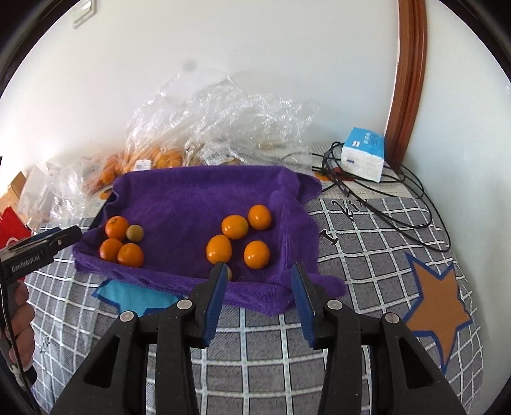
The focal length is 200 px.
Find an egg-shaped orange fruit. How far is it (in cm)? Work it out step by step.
Pixel: (219, 250)
Edges: (205, 251), (231, 247)
Size in the image = √((231 - 205)² + (251 - 247)²) = 26 px
Real size ≈ 3.1 cm
Distance = focal length · real size / size in the image = 200 · 3.1 / 26 = 23.8 cm
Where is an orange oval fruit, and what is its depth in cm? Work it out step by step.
Pixel: (235, 225)
Edges: (221, 227), (248, 227)
Size in the image = 248 - 221 = 27 px
Real size ≈ 3.4 cm
Distance = focal length · real size / size in the image = 200 · 3.4 / 27 = 25.2 cm
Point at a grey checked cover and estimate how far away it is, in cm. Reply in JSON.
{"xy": [258, 365], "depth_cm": 15.8}
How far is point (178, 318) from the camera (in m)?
0.065
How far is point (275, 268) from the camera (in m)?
0.221
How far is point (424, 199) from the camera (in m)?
0.332
